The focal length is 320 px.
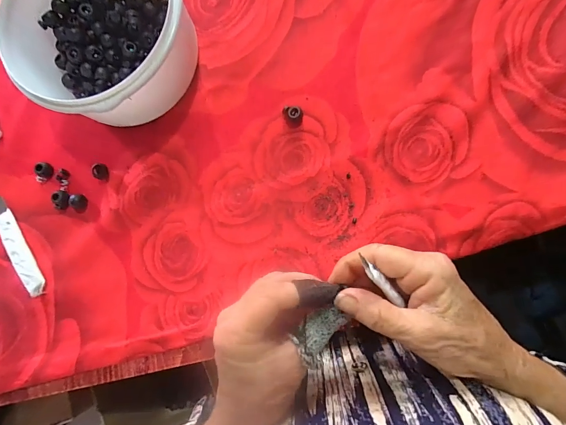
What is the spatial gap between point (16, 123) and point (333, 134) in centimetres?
33.9

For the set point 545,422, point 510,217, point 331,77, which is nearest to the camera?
point 545,422

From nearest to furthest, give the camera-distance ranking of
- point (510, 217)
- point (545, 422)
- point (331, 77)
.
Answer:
point (545, 422) < point (510, 217) < point (331, 77)

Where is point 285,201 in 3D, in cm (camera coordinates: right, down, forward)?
(0.2, -1.1, 30.1)

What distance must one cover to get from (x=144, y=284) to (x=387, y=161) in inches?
10.01

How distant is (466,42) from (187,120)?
266 millimetres

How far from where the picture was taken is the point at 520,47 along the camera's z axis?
27.7cm

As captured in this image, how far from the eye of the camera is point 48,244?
325mm

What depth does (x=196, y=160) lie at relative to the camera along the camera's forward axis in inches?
12.47

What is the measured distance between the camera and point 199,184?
1.031 ft

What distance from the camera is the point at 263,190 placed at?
305 mm

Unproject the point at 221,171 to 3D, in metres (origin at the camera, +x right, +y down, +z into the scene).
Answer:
(-0.060, -0.040, 0.313)

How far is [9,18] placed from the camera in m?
0.277

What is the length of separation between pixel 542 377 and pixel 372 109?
0.234m

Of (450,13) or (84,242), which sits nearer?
(450,13)

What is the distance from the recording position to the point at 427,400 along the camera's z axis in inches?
8.12

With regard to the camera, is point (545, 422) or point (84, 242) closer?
point (545, 422)

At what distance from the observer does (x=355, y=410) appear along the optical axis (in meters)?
0.215

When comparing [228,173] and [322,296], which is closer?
[322,296]

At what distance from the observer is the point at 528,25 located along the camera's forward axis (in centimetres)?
28.0

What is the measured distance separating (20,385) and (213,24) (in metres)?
0.400

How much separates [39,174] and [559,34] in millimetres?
503

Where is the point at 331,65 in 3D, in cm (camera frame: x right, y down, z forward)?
(4.6, -14.0, 30.7)
